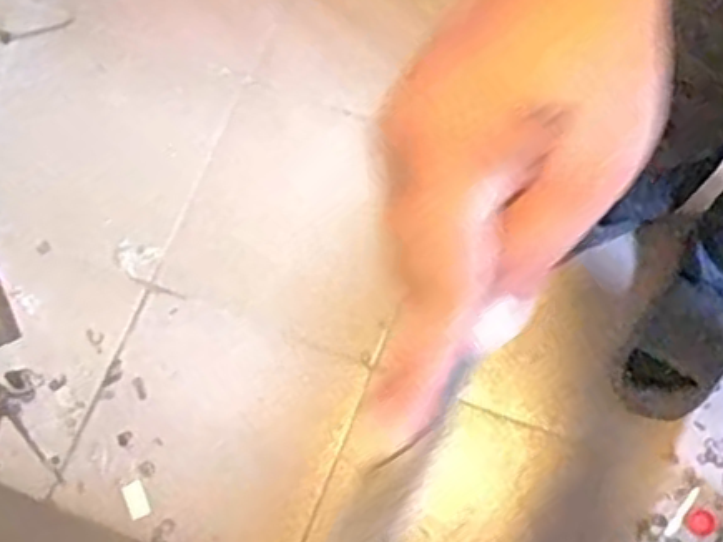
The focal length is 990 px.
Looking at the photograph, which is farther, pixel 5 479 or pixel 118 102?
pixel 118 102

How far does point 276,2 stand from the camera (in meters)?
1.391

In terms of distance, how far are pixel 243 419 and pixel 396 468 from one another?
199mm

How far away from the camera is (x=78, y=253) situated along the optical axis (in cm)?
132.2

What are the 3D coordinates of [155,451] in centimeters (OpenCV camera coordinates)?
(-24.2, 21.5, 122.0)

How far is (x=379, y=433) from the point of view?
0.278 metres

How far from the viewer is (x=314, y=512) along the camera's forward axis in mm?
1156

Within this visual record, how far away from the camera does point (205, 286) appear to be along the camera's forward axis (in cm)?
128.7

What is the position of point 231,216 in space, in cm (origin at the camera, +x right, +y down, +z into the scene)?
(-16.5, -7.0, 131.6)

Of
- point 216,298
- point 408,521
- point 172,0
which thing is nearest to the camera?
point 408,521

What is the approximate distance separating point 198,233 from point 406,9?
41.4cm

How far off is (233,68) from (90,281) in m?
0.340

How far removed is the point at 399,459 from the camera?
116.8cm

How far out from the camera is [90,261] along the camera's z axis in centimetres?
131.8

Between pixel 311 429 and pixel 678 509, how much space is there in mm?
448

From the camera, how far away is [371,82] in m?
1.340

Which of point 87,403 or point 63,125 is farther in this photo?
point 63,125

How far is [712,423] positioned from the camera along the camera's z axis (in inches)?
44.96

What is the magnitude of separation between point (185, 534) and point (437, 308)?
3.144 ft

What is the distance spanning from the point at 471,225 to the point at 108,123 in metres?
1.169

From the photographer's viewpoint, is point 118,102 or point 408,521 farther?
point 118,102

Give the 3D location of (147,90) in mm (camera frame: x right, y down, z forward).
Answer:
(-283, -242, 1378)

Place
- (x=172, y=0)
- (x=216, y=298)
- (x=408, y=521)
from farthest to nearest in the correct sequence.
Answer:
(x=172, y=0), (x=216, y=298), (x=408, y=521)
